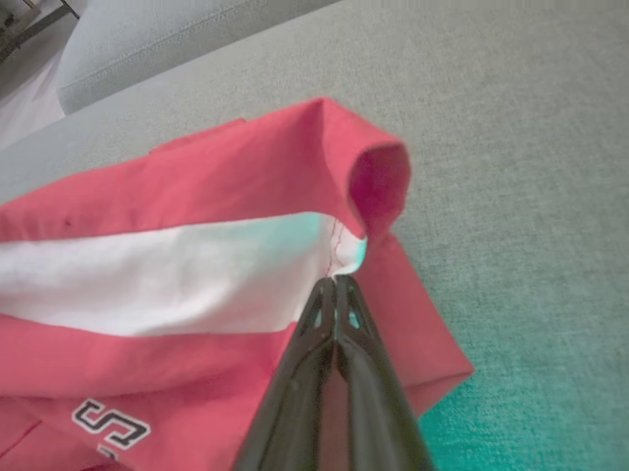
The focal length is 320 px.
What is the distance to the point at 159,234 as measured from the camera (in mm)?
108

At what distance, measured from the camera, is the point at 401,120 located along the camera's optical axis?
6.55 inches

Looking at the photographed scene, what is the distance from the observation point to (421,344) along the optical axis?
105 millimetres

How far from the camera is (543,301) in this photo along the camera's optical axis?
4.17 inches

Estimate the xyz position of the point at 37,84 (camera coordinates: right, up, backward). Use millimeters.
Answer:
(-1359, 745, -1655)

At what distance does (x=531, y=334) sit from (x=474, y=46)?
0.157m

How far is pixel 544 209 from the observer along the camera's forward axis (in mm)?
120

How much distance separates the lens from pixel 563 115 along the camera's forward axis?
13.8 centimetres

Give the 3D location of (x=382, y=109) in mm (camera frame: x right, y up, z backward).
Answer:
(36, 67, -175)

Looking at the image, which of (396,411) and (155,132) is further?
(155,132)

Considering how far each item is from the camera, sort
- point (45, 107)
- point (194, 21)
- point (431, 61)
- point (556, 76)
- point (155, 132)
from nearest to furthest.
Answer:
point (556, 76)
point (431, 61)
point (155, 132)
point (194, 21)
point (45, 107)

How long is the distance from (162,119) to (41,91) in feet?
6.113

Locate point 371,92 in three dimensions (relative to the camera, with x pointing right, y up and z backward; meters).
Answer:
(0.032, 0.079, -0.184)

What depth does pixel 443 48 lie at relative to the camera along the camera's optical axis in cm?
18.5

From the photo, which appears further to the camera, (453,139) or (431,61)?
(431,61)

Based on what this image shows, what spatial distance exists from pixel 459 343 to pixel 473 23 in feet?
0.611

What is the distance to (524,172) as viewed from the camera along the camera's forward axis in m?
0.130

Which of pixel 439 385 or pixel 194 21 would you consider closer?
pixel 439 385

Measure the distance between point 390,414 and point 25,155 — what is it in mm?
418

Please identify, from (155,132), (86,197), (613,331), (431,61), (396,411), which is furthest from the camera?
(155,132)

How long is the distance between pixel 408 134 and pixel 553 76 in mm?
73

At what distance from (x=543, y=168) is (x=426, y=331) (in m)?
0.085

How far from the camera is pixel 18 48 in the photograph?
2.118 m
